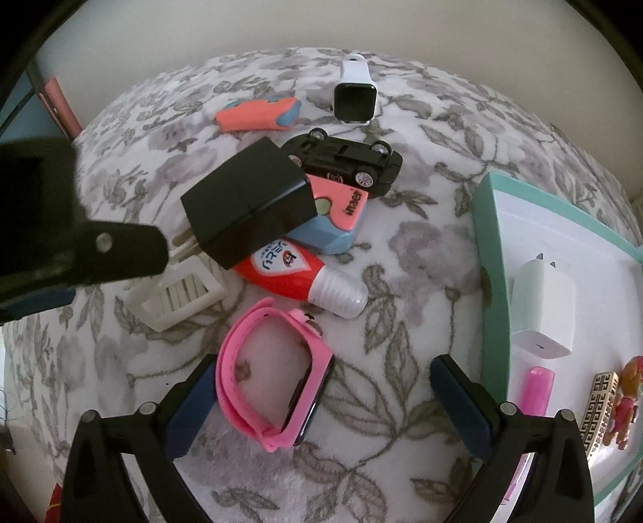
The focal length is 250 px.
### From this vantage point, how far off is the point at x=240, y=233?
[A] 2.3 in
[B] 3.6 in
[B]

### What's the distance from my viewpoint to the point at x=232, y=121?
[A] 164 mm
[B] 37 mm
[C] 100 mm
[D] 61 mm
[A]

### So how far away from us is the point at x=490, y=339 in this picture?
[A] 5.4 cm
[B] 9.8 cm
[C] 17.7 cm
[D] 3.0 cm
[B]

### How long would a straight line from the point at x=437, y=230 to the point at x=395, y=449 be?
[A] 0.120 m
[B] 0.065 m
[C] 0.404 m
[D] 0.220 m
[A]

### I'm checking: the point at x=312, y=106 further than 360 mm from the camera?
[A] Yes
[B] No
[B]

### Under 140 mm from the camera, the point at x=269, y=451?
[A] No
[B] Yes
[B]

